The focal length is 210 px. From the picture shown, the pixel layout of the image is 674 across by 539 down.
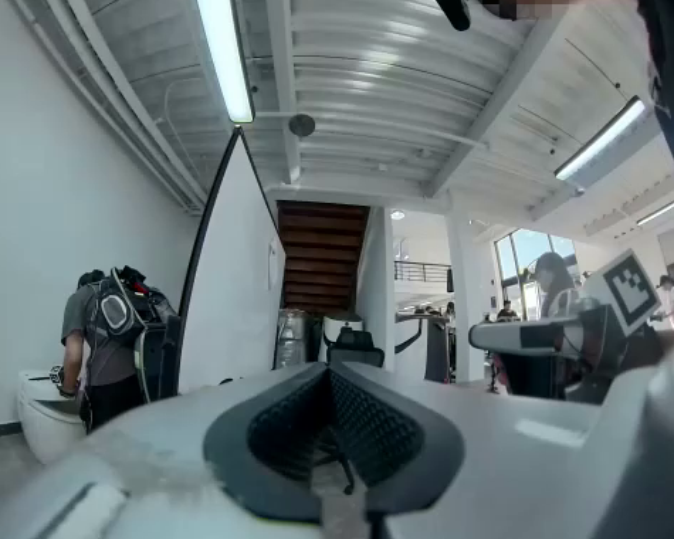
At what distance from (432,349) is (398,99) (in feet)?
9.122

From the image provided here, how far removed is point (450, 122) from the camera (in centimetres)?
161.3

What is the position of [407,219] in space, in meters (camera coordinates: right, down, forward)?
(1.138, -0.789, 3.295)

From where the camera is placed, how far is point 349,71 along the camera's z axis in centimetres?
123.3

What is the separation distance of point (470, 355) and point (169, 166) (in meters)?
3.850

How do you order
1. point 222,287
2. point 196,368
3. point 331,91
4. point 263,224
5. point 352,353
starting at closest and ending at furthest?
point 196,368 < point 222,287 < point 263,224 < point 331,91 < point 352,353

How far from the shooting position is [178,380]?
0.384 meters

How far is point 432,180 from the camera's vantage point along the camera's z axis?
2348 millimetres

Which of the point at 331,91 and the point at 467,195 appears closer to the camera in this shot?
the point at 331,91

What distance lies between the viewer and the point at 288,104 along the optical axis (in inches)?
53.08

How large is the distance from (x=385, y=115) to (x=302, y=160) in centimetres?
99.1

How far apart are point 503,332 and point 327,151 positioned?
2266mm

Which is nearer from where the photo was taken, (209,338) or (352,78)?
(209,338)

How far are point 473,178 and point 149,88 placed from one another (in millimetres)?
3569

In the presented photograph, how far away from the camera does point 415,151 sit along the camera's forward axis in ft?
6.522

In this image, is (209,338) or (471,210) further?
(471,210)

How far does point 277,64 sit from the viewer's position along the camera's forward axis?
1.034 m

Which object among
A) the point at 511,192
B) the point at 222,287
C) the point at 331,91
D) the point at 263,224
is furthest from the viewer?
the point at 511,192

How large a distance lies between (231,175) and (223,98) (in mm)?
1156

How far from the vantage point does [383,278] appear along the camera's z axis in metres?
2.527

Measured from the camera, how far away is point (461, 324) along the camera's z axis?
235.7cm

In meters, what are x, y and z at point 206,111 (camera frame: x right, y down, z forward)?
(-1.189, -1.461, 1.463)

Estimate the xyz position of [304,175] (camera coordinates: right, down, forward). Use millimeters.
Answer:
(-360, -1069, 2260)
